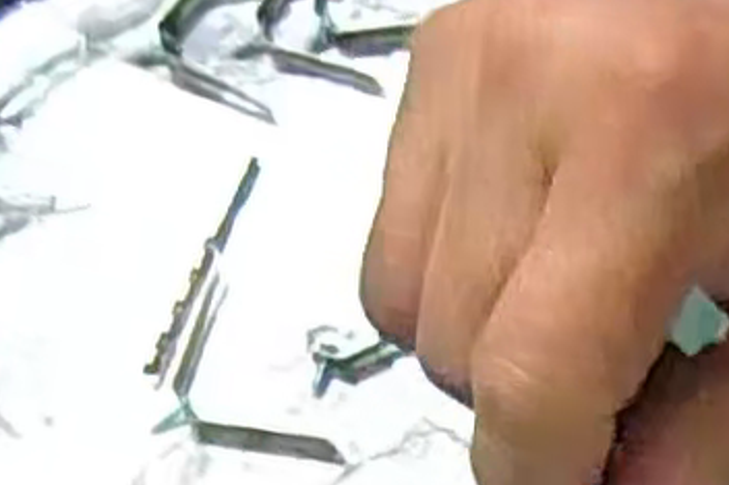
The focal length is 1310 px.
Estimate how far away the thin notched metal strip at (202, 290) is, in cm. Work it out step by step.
Edges: (259, 162), (155, 385)
Real span ≈ 7.9 cm
Apparent span = sqrt((259 - 155)^2 + (385 - 162)^2) = 246 px
Depth = focal length * real span / apparent span = 1310 * 7.9 / 246 = 42.1 cm
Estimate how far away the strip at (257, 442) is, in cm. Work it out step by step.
Edges: (192, 432), (339, 452)
Real span ≈ 4.4 cm
Apparent span = sqrt((339 - 192)^2 + (452 - 432)^2) = 148 px
Depth = focal length * real span / apparent span = 1310 * 4.4 / 148 = 38.9 cm
